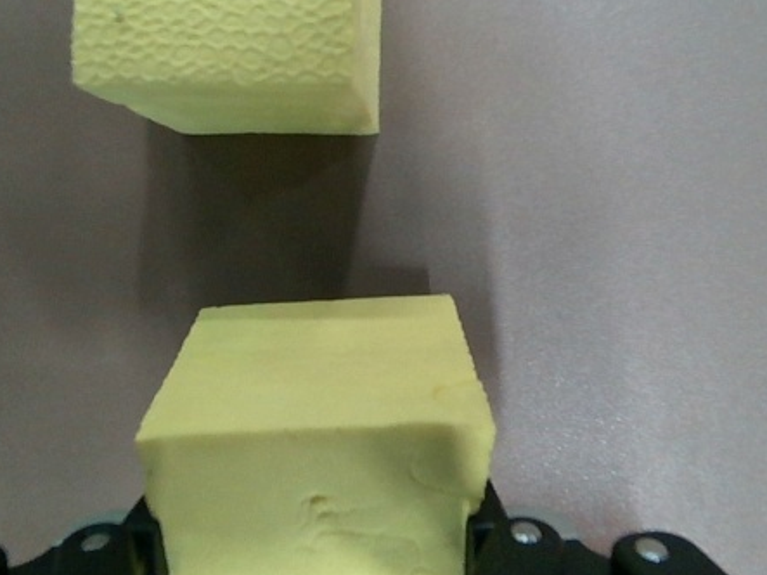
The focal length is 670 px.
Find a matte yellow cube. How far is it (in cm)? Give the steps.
Location: (317, 435)
Opposite edges: (144, 465), (487, 465)
Size in the image = 487 - 144 = 343 px
Physical size ≈ 5.8 cm
Depth = focal length · physical size / size in the image = 670 · 5.8 / 343 = 11.3 cm
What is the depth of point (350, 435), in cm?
11.1
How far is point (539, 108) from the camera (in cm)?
19.1
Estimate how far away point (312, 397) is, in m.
0.120
